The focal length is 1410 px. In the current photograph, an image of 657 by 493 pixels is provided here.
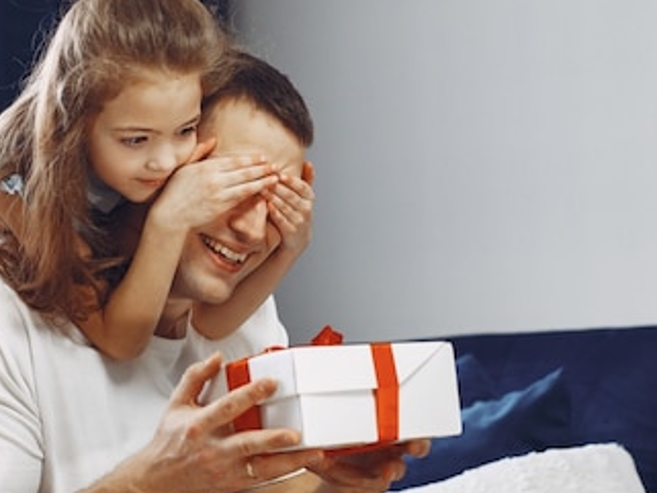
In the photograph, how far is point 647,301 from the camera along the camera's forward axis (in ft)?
8.65

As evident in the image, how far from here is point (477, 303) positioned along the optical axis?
2995 millimetres

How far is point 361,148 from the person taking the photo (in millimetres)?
3367

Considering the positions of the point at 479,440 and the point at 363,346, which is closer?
the point at 363,346

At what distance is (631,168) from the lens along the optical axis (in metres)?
2.67

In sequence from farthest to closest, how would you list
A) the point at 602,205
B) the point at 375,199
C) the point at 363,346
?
the point at 375,199
the point at 602,205
the point at 363,346

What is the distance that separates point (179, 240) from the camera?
1.42 m

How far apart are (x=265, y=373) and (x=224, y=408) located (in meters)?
0.08

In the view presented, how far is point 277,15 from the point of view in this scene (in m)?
3.71

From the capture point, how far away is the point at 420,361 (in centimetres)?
128

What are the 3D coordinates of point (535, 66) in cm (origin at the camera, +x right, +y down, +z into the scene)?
(42, -37, 288)

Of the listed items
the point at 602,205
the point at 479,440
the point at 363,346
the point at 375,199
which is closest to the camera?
the point at 363,346

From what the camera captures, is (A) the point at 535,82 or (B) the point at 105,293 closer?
(B) the point at 105,293

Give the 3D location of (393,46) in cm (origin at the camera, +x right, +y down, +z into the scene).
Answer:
(15, -47, 328)

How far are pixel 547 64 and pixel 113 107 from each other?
160 cm

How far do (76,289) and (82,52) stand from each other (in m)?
0.24

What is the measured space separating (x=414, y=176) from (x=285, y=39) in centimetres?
68

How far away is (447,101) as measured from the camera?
3.11 metres

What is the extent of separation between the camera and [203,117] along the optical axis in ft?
5.03

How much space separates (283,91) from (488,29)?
1.53 m

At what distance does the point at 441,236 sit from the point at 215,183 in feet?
5.63

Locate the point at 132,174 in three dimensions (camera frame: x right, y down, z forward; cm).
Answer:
(-20, -7, 144)

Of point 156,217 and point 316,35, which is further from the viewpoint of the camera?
point 316,35
